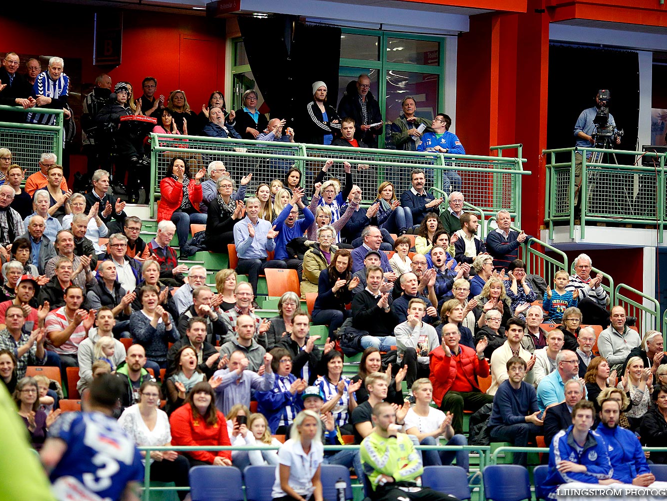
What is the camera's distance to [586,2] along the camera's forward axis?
103 ft

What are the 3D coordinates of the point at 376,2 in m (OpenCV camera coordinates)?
(0.62, -3.59, 30.74)

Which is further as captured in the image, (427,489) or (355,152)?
(355,152)

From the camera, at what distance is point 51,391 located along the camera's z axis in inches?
637

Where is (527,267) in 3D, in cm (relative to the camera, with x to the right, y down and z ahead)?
(248, 22, 2724)

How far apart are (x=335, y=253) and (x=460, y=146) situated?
8.90 meters

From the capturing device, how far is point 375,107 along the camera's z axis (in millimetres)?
30220

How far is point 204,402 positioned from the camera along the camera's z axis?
15757mm

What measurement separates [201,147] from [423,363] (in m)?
7.43

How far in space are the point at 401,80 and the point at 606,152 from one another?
13.2 ft

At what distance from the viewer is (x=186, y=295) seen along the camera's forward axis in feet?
65.0

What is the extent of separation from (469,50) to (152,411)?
58.5 ft

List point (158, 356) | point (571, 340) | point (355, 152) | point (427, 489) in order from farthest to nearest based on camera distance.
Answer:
point (355, 152), point (571, 340), point (158, 356), point (427, 489)

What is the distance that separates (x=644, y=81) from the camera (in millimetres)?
35350

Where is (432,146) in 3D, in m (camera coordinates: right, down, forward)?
(1.37, -1.44, 29.33)

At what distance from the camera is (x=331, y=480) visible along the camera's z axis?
15.3m

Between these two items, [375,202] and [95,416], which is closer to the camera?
[95,416]

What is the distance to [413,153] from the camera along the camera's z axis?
2795 centimetres

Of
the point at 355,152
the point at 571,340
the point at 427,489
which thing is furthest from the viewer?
the point at 355,152

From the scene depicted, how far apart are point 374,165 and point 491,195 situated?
7.51 ft

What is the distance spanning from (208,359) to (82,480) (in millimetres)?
10142

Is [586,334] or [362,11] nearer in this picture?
[586,334]

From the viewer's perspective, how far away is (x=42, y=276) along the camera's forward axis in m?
19.5
